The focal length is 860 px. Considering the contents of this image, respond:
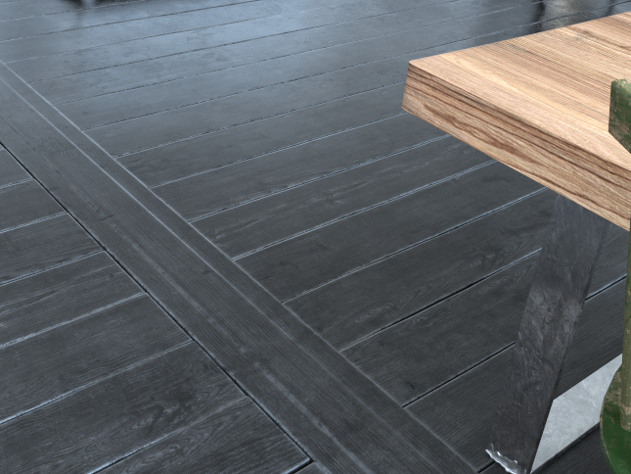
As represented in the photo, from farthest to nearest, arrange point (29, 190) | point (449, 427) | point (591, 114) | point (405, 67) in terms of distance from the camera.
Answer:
point (405, 67) > point (29, 190) > point (449, 427) > point (591, 114)

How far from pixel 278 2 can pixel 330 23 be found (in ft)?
0.92

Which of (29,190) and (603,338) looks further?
(29,190)

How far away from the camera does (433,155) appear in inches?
94.3

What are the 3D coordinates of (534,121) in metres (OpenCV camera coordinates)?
(0.23, -0.12, 0.91)

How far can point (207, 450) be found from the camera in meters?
1.43

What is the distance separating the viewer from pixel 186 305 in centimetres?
173

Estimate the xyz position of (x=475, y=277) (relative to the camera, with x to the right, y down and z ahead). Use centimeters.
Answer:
(35, 9, 193)

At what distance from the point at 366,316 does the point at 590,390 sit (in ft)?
1.44

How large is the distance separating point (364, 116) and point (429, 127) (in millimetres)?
197

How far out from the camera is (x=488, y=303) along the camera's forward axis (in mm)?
1855

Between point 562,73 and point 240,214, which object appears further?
point 240,214

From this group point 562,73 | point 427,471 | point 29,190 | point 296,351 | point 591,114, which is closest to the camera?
point 591,114

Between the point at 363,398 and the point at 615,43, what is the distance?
0.75m

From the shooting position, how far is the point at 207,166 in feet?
7.22

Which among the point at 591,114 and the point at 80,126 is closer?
the point at 591,114

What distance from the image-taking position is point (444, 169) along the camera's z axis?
7.64 feet

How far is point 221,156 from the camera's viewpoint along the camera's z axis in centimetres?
226

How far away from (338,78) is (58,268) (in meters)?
1.30

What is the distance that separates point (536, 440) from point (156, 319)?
728 millimetres

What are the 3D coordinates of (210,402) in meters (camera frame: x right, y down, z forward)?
(-0.18, 0.28, 1.53)

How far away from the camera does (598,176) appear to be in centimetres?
87

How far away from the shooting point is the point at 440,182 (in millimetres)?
2269
